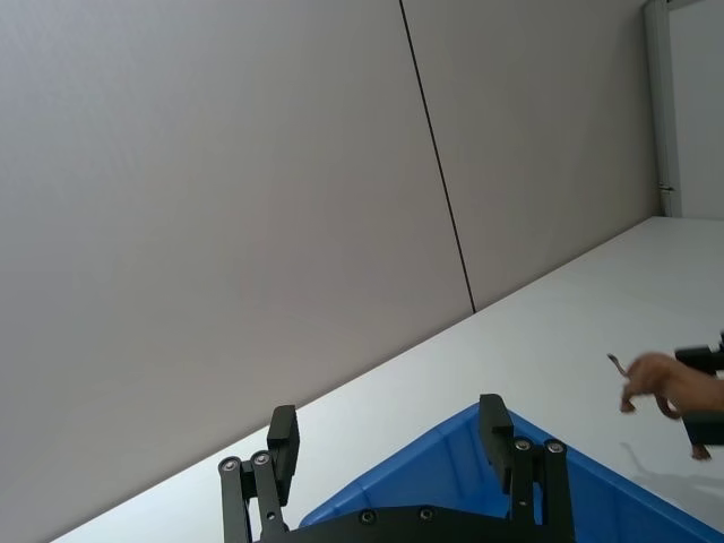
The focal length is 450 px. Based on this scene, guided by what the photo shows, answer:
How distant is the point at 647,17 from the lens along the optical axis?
68.8 centimetres

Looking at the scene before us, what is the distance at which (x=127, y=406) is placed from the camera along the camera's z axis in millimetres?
464

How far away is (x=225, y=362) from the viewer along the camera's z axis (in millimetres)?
507

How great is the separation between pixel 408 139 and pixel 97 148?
0.349 m

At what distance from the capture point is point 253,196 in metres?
0.498

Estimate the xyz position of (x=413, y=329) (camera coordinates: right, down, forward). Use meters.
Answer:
(0.069, 0.090, 0.619)

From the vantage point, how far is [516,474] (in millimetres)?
146

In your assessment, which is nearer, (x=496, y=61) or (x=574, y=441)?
(x=574, y=441)

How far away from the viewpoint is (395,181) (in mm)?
571

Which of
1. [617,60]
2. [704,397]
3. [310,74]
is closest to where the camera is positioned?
[704,397]

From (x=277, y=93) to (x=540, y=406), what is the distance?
16.89 inches

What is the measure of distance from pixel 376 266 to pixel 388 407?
0.177 m

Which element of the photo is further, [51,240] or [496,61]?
[496,61]

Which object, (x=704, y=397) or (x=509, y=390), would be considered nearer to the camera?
(x=704, y=397)

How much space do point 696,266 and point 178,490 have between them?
2.287ft

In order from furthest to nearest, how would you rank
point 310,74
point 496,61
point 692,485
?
point 496,61
point 310,74
point 692,485

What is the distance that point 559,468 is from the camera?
0.486ft

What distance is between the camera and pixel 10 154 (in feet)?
1.299

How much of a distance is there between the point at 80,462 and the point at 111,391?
0.077 meters

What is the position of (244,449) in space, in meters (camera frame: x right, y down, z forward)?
(-0.133, 0.207, 0.497)

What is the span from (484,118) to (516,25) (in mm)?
133

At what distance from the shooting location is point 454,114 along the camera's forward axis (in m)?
0.592

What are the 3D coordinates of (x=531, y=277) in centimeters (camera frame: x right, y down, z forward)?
(26.3, 2.0, 69.9)
